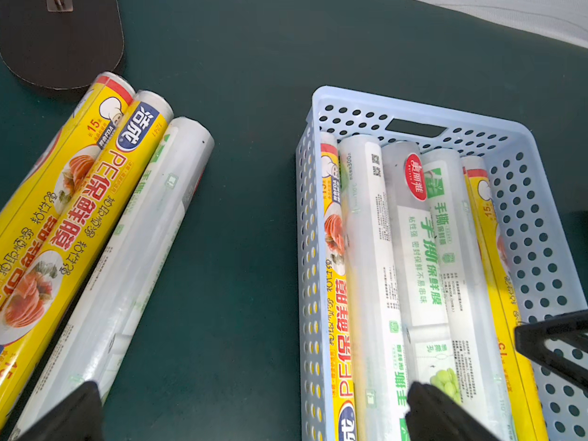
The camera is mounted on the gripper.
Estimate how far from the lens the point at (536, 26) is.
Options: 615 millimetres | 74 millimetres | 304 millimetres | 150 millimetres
615 millimetres
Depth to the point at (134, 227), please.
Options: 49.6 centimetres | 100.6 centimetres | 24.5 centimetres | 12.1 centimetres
24.5 centimetres
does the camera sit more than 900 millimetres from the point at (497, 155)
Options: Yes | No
No
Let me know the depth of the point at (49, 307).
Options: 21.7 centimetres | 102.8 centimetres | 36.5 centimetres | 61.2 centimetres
21.7 centimetres
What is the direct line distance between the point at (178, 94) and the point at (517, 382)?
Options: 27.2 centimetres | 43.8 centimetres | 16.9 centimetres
43.8 centimetres
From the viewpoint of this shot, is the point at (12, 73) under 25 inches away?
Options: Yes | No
Yes
